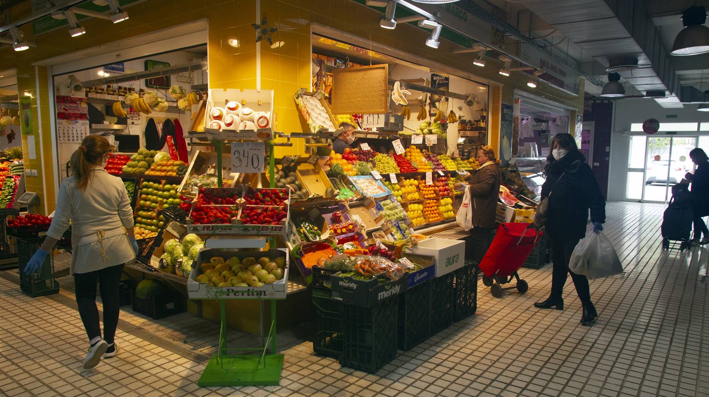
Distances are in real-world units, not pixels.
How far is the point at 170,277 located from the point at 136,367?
1.04 m

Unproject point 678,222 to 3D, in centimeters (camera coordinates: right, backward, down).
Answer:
(629, -908, 46)

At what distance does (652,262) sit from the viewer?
8086mm

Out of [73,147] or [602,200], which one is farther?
[73,147]

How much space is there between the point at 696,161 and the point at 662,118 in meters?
11.1

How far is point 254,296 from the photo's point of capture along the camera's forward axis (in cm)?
348

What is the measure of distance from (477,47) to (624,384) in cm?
597

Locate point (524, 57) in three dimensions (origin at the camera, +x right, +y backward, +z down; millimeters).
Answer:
(3732, -10258, -3085)

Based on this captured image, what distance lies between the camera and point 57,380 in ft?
11.7

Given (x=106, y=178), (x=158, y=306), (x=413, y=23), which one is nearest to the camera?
(x=106, y=178)

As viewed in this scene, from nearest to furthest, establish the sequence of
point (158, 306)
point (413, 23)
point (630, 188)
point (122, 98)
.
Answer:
1. point (158, 306)
2. point (413, 23)
3. point (122, 98)
4. point (630, 188)

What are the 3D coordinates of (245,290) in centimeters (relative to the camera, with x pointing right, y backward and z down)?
(-81, -348, 68)

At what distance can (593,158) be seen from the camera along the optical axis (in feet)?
64.4

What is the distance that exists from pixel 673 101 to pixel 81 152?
18.6 meters

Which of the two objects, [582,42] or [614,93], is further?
[614,93]

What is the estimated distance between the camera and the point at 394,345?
13.1ft

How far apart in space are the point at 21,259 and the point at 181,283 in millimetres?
2563

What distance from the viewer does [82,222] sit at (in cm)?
376

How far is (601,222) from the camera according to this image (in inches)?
195

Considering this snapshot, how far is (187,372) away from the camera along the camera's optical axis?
3748 mm

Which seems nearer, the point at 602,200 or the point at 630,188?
the point at 602,200

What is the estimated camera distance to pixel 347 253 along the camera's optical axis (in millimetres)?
4520

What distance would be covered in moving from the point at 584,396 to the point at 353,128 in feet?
14.9
